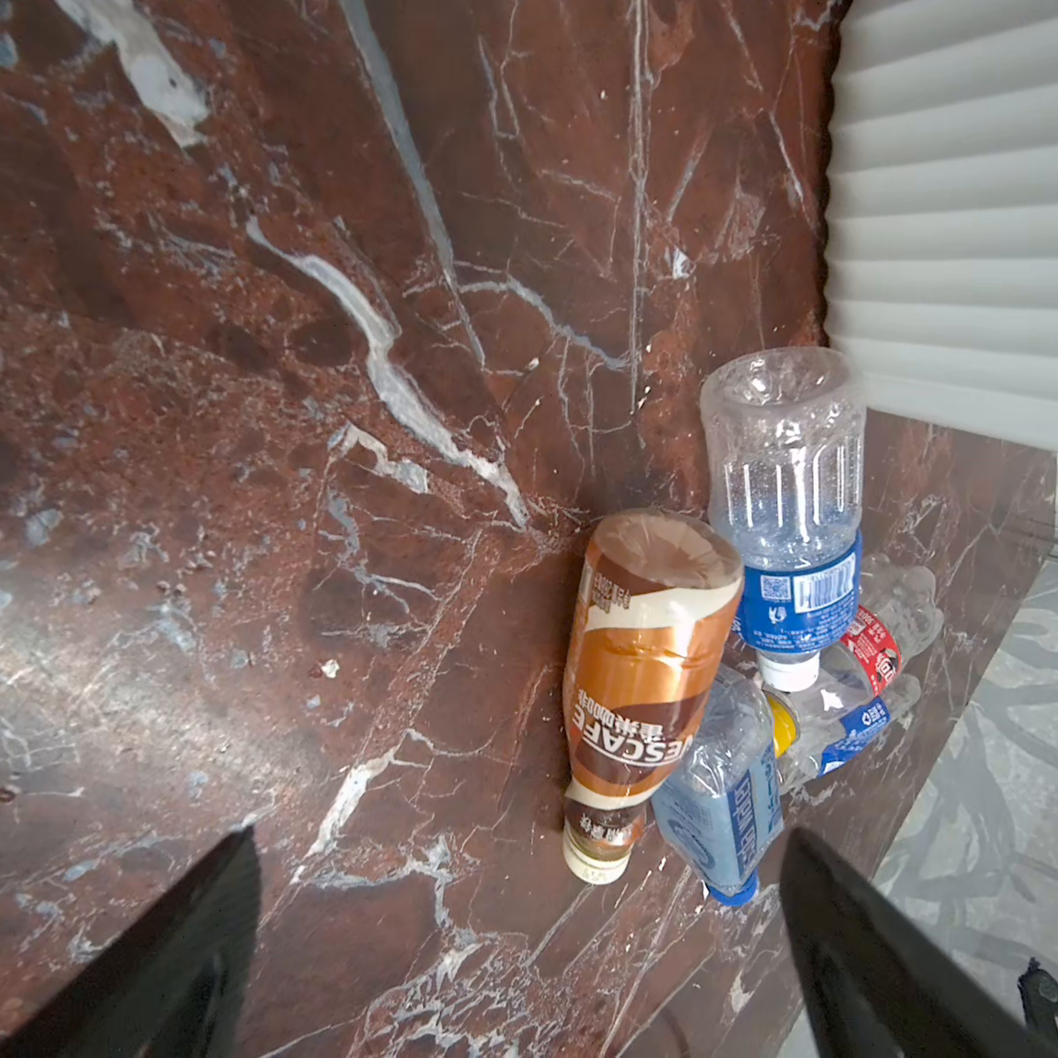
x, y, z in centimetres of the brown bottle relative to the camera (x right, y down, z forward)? (5.1, 1.5, 20.4)
